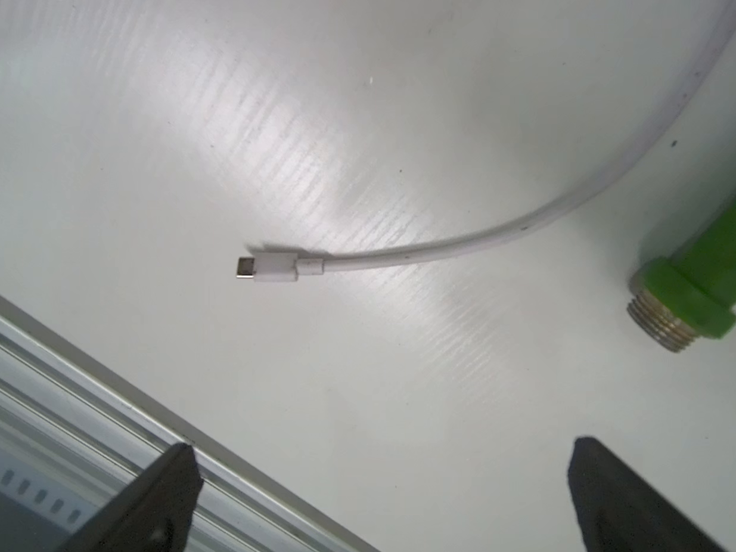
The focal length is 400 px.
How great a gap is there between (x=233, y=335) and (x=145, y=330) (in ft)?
0.140

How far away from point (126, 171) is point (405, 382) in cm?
13.7

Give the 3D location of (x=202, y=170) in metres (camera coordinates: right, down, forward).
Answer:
(-0.060, -0.036, 0.145)

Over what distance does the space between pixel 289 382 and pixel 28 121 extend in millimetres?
139

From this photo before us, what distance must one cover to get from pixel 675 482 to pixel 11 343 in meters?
0.319

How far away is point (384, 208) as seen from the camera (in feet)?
0.464

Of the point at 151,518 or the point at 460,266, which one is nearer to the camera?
the point at 151,518

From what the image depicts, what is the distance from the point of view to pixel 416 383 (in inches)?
7.02

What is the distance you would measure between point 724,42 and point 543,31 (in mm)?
49

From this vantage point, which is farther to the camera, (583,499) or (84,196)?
(84,196)

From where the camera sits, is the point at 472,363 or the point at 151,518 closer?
the point at 151,518

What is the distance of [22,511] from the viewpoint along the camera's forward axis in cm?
26.9

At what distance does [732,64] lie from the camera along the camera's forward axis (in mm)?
105

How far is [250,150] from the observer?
0.455 feet

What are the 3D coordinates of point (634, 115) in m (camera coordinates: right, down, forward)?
(0.081, -0.045, 0.115)

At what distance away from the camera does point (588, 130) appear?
0.389 ft

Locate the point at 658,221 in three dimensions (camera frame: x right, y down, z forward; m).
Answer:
(0.097, -0.017, 0.129)

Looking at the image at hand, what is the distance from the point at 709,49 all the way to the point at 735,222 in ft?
0.155

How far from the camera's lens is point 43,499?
25.9cm

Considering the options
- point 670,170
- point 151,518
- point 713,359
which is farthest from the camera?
point 713,359

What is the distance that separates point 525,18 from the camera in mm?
107

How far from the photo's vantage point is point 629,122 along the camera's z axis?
0.380 feet

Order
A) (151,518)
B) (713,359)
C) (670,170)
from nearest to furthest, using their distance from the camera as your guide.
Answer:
1. (151,518)
2. (670,170)
3. (713,359)
